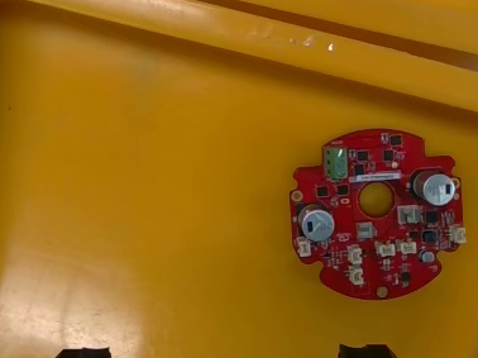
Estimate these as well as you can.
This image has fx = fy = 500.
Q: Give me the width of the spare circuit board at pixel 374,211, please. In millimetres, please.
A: 91 mm
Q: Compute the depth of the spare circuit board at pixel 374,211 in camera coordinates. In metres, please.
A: 0.266 m
